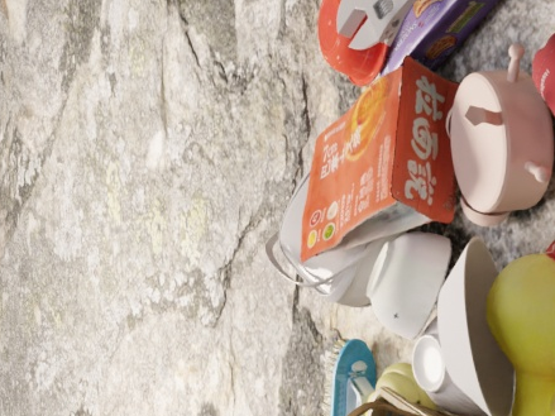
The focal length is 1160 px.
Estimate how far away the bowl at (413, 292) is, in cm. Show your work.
Edges: (430, 232), (394, 333)
Physical span: about 11.1 cm
Span in pixels = sqrt((430 - 394)^2 + (333 - 232)^2) = 107 px
Distance from the camera = focal length * physical span / span in pixels = 1160 * 11.1 / 107 = 120.3 cm
